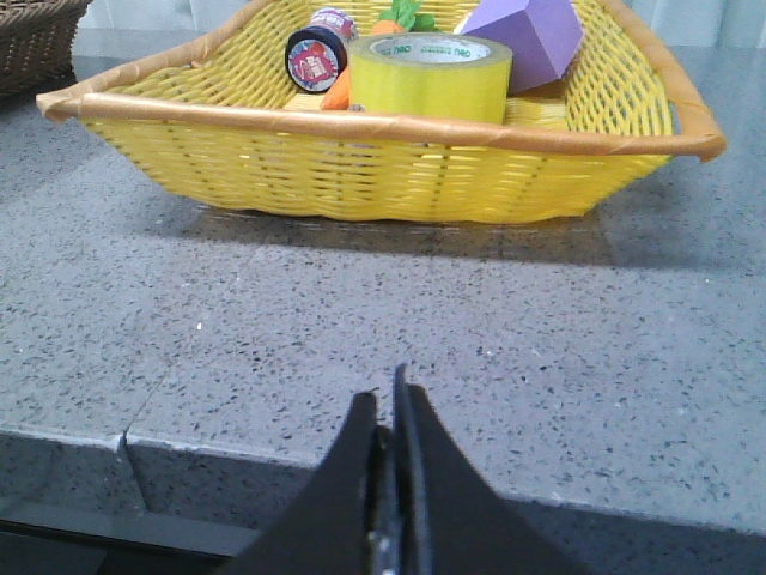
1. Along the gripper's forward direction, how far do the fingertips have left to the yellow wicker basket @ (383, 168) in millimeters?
167 mm
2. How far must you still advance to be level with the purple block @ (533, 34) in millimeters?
344 mm
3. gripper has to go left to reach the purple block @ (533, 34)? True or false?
false
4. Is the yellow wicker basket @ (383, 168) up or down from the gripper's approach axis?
up
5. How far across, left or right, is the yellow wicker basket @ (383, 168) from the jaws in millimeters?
2 mm to the left
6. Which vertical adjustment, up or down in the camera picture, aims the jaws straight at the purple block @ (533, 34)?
up
